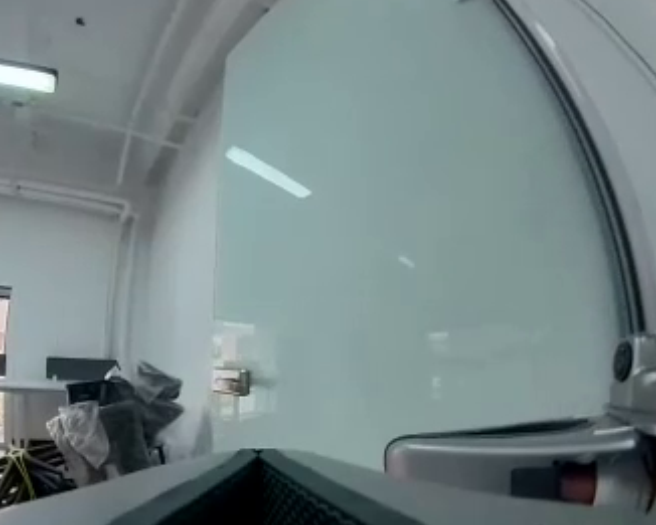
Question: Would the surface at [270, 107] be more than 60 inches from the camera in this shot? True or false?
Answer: false

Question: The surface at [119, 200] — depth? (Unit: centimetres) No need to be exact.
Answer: about 319 centimetres

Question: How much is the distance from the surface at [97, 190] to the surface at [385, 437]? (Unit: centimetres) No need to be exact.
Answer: about 418 centimetres

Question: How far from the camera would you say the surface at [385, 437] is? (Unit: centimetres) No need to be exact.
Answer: about 50 centimetres

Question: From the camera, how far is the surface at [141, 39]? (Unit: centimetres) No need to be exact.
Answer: about 217 centimetres

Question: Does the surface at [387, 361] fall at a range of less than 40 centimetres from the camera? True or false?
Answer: false

